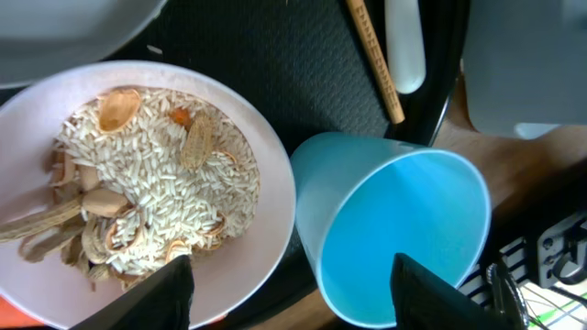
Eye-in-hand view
> Which of the spot at (x=38, y=153) or the spot at (x=507, y=129) is the shorter distance from the camera?
(A) the spot at (x=507, y=129) (B) the spot at (x=38, y=153)
(B)
> Which sits in front relative to the camera, the spot at (x=531, y=117) or the spot at (x=48, y=148)?
(A) the spot at (x=531, y=117) (B) the spot at (x=48, y=148)
(B)
> Compare the spot at (x=155, y=44) with the spot at (x=18, y=151): which one is closer to the camera?
(A) the spot at (x=18, y=151) (B) the spot at (x=155, y=44)
(A)
> Tell me the distance between the camera and the spot at (x=41, y=53).
(A) 25.3 cm (B) 12.6 cm (C) 50.8 cm (D) 6.2 cm
(B)
